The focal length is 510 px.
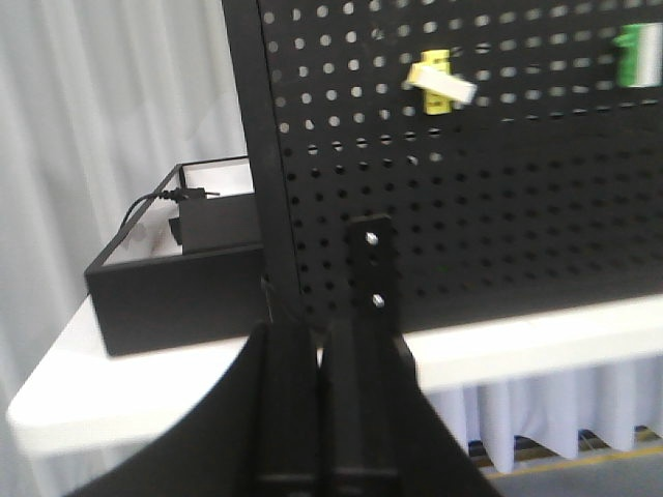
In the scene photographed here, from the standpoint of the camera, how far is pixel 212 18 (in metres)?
0.969

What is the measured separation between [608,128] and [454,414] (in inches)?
40.05

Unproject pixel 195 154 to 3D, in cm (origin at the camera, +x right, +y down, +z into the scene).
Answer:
(-25.2, -14.6, 103.5)

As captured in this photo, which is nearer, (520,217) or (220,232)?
(520,217)

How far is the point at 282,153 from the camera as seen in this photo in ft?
1.047

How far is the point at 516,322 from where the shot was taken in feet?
1.223

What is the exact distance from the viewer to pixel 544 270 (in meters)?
0.364

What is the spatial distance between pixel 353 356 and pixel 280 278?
25.2 cm

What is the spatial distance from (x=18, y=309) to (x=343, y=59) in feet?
3.428

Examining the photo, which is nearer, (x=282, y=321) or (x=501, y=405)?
(x=282, y=321)

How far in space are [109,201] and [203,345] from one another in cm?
73.7

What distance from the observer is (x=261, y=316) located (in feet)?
1.281

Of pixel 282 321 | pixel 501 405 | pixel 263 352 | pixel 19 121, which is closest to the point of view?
pixel 263 352

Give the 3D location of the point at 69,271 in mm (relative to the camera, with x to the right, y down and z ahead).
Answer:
(-512, 91, 1056)

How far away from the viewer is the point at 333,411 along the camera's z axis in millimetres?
81

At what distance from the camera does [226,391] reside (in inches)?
3.21

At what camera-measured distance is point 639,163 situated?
345mm

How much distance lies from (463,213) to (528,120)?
7.1 centimetres

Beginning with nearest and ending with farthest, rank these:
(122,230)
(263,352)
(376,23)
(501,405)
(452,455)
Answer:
(452,455), (263,352), (376,23), (122,230), (501,405)

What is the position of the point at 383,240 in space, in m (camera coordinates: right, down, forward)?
(0.043, 0.009, 0.342)

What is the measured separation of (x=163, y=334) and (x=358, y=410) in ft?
1.095

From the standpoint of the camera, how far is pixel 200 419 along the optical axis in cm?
7.4

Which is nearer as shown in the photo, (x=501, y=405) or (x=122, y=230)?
(x=122, y=230)
